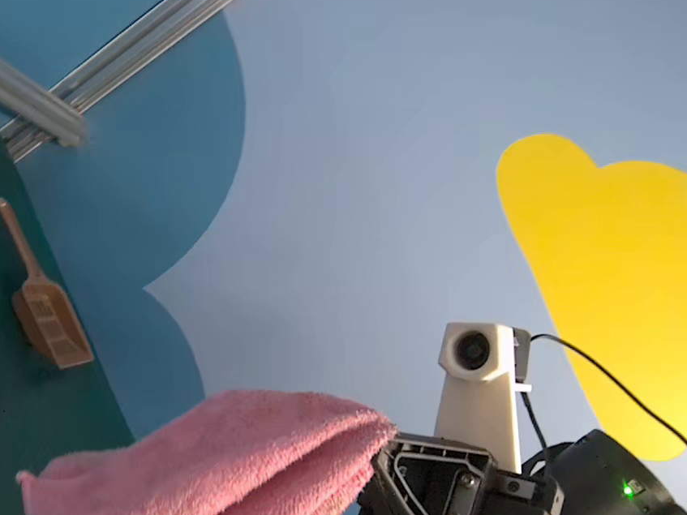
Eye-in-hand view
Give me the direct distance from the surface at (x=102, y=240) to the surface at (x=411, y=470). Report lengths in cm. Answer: 52.7 cm.
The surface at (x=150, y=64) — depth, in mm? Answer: 695 mm.
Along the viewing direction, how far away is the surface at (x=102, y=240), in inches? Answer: 26.8 in.
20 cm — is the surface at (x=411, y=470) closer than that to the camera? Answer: Nope.
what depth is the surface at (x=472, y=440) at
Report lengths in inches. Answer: 13.9 in.
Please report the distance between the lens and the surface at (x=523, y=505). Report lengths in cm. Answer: 31.4 cm.
